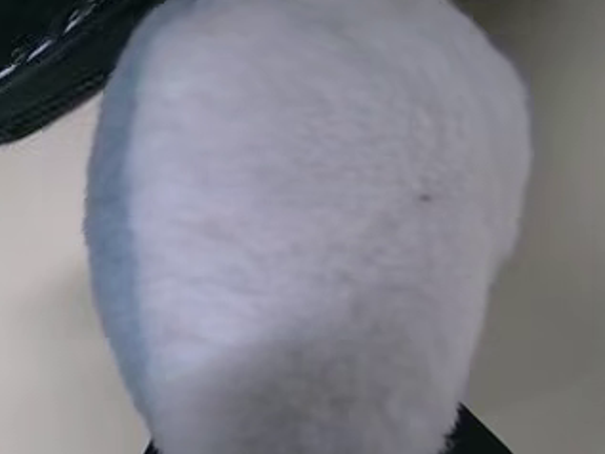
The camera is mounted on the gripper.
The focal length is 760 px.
(1) How far is the spot at pixel (0, 81) from me, looking through this camera?
Solution: around 11.7 centimeters
(2) How far is the spot at pixel (207, 243) from me, looking through this camera?
Solution: around 5.5 centimeters
(3) How far is the spot at pixel (497, 248) from me, looking through this camera?
Solution: around 6.7 centimeters
